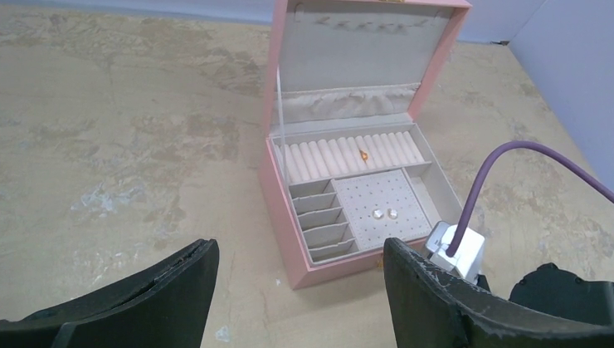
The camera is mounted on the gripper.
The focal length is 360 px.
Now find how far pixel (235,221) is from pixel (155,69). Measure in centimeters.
27.9 centimeters
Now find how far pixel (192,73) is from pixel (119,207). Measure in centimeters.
24.6 centimeters
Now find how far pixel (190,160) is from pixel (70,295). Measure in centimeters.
20.5 centimeters
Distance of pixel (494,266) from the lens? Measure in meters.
0.525 meters
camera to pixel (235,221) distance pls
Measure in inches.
18.0 inches
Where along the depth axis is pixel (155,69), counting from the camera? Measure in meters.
0.556 meters
